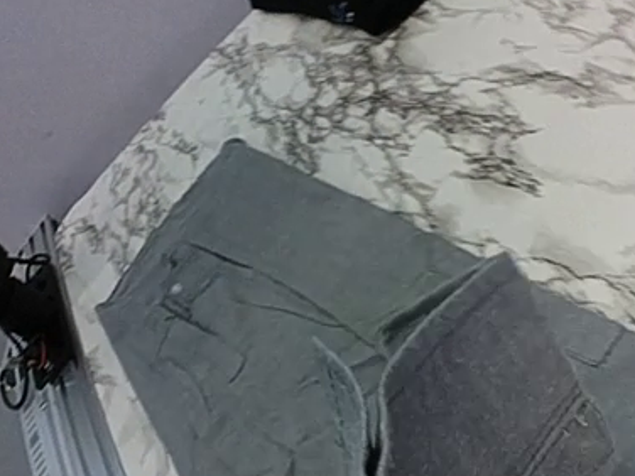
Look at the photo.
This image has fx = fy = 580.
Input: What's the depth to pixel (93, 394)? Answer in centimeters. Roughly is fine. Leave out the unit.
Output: 54
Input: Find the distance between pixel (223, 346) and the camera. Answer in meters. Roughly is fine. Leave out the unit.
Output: 0.46
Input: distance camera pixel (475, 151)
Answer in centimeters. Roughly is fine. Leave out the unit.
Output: 42
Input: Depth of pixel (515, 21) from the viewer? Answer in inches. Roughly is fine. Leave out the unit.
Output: 18
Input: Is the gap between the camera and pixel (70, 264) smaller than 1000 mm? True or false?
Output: true
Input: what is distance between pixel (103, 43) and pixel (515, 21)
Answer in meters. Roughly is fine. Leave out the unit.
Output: 0.55
